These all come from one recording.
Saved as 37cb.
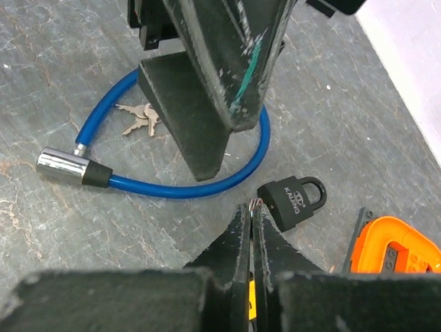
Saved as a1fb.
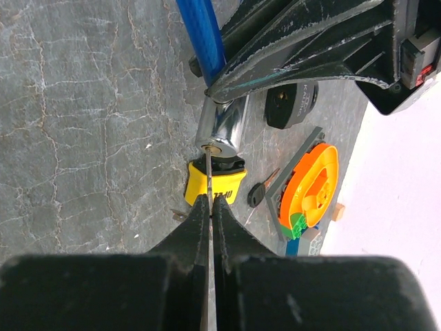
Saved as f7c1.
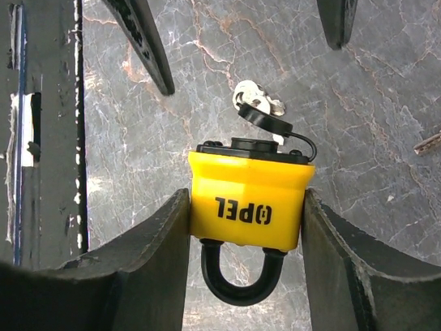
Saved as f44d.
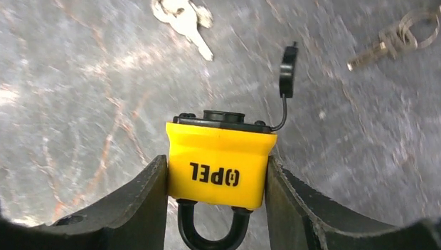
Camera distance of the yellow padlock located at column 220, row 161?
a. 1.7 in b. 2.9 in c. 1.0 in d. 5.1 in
d
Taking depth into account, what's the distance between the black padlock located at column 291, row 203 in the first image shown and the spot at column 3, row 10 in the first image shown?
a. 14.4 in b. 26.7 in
a
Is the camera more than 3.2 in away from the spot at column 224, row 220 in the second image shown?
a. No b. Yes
b
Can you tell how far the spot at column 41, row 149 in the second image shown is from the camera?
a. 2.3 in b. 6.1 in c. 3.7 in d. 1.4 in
b
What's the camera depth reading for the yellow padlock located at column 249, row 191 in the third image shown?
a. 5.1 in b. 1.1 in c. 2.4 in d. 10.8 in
a
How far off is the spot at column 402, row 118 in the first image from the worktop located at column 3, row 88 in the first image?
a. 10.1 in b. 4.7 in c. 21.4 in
c
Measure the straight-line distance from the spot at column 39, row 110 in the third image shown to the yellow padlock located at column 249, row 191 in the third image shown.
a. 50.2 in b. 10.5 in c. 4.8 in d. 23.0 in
b
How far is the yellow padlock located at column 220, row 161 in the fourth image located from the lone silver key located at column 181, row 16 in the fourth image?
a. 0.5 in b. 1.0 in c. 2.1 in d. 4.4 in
d
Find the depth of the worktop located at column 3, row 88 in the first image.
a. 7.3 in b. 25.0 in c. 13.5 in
c
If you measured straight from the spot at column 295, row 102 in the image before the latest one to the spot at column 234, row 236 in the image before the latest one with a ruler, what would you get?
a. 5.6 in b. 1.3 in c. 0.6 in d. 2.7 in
a
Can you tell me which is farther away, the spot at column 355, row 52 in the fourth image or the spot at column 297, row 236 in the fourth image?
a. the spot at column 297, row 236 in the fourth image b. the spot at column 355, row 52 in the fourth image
b
